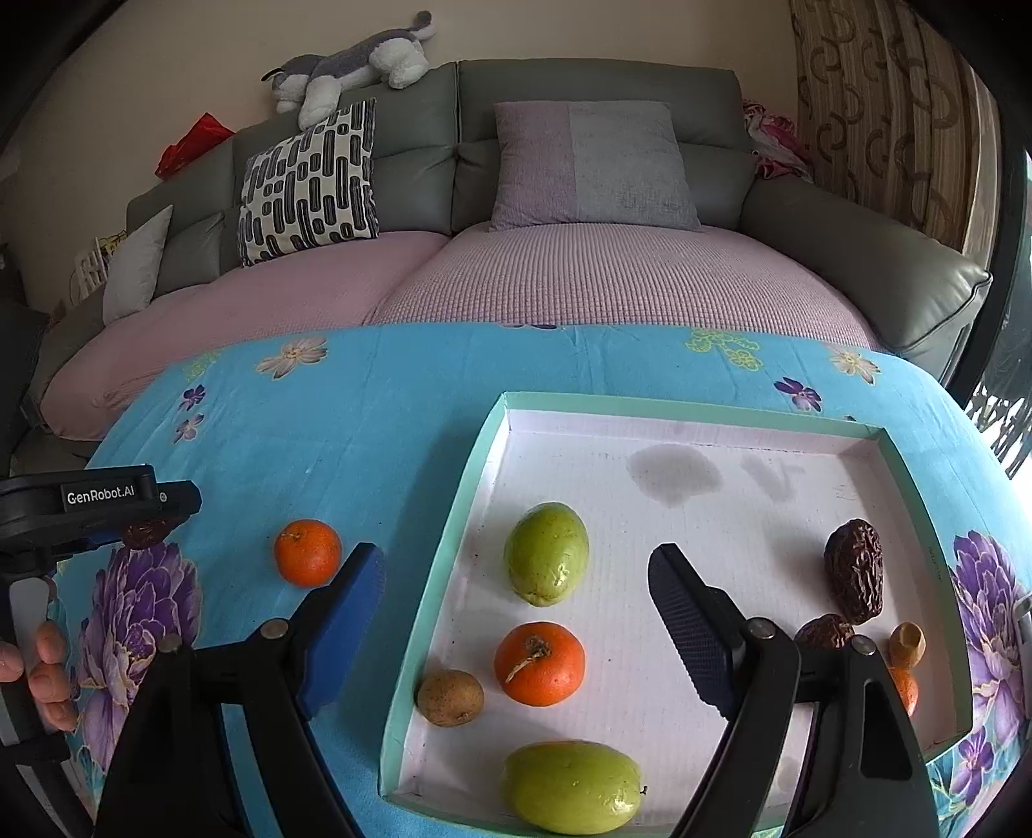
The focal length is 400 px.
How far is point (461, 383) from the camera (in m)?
0.31
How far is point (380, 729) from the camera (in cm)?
13.4
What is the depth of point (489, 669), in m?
0.15
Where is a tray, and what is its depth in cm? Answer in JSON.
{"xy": [750, 490], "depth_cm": 21.2}
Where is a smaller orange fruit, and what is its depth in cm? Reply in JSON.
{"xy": [306, 548], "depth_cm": 17.9}
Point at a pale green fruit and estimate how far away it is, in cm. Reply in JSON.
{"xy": [546, 548], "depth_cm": 16.1}
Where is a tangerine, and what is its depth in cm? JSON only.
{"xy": [539, 661], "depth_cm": 13.0}
